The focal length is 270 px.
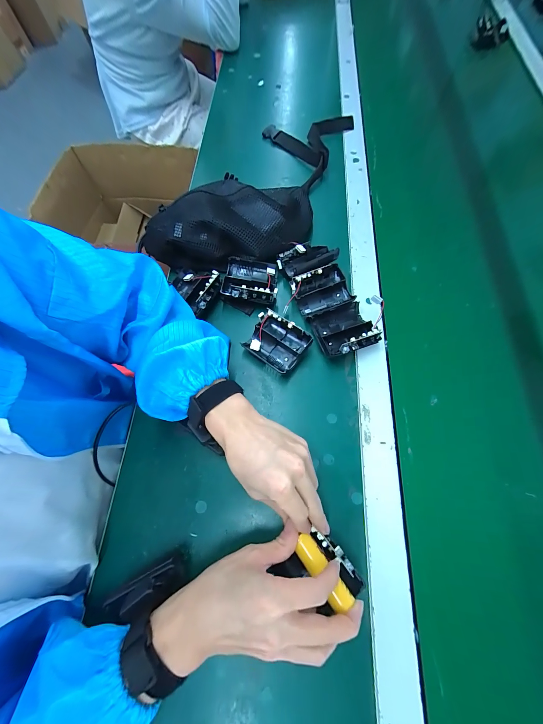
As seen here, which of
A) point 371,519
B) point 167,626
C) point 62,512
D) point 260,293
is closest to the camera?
point 167,626

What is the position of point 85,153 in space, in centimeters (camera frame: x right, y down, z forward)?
(-65.5, -73.4, 96.3)

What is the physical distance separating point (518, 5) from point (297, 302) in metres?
1.188

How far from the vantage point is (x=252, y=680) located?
0.880 feet

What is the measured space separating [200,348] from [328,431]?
0.192m

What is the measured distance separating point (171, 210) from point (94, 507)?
407 mm

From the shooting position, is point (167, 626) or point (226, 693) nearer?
point (167, 626)

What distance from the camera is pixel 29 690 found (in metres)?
0.207

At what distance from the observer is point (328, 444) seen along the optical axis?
344 mm

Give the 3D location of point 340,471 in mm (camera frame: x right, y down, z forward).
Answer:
(84, 133, 331)

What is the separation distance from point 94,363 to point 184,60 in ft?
4.265

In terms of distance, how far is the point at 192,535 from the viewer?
12.32 inches

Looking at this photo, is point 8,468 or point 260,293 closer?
point 8,468

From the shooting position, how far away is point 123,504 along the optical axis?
0.320 meters

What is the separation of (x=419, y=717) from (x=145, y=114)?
1.396 m

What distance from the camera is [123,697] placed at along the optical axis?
20.2 cm

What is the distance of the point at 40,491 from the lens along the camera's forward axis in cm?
22.0

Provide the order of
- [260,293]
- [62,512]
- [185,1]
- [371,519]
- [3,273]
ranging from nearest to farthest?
[3,273] < [62,512] < [371,519] < [260,293] < [185,1]

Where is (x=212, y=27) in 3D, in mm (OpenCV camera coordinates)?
(-152, -868, 710)

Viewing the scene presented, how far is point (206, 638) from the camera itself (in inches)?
8.46

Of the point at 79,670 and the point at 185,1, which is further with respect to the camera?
the point at 185,1

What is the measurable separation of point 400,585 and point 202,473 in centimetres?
24.8

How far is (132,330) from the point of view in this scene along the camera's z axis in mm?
301
